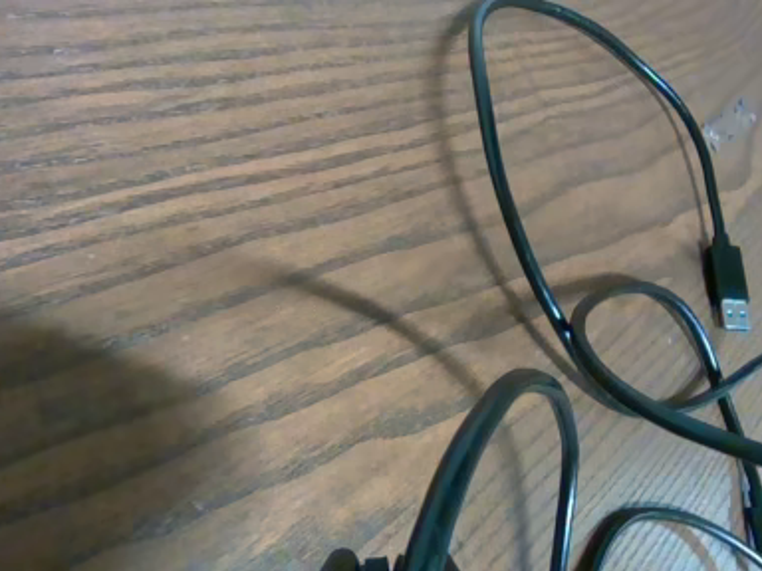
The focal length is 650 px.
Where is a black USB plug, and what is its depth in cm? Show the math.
Location: (725, 264)
Edge pixels: (719, 243), (734, 329)
Span in pixels = sqrt((734 - 719)^2 + (329 - 243)^2) = 87 px
Actual span: about 4.0 cm
Depth = focal length * actual span / span in pixels = 650 * 4.0 / 87 = 29.9 cm
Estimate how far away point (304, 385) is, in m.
0.149
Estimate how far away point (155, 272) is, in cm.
13.4
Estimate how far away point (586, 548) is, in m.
0.194
